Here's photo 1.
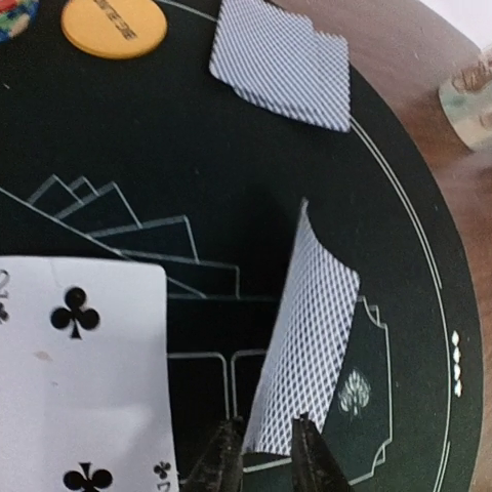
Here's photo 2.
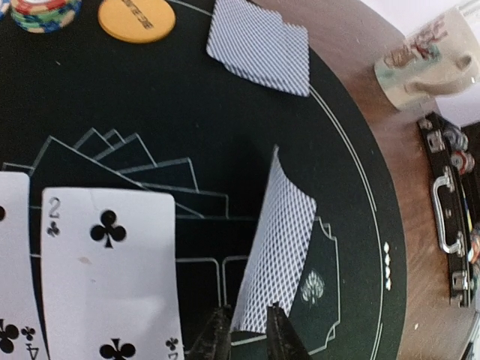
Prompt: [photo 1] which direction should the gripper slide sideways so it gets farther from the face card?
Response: right

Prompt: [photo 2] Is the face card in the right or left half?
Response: left

